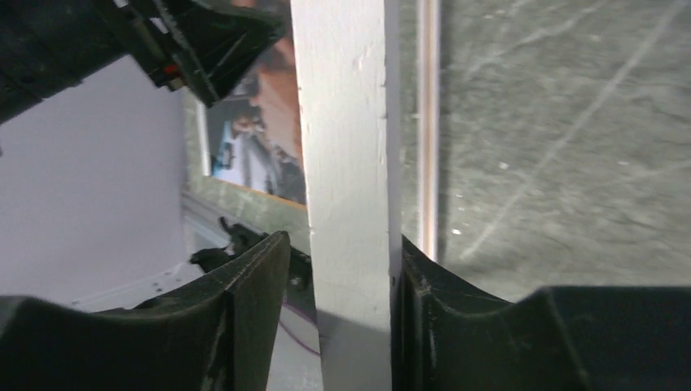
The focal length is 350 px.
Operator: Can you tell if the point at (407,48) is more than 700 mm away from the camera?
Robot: no
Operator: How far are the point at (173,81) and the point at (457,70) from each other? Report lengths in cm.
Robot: 27.0 cm
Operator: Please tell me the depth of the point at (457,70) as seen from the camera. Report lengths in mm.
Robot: 367 mm
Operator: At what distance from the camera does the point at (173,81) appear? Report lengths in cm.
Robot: 23.3 cm
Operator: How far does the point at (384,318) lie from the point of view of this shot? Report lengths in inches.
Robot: 4.1 in
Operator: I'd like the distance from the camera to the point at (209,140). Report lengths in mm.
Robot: 674 mm
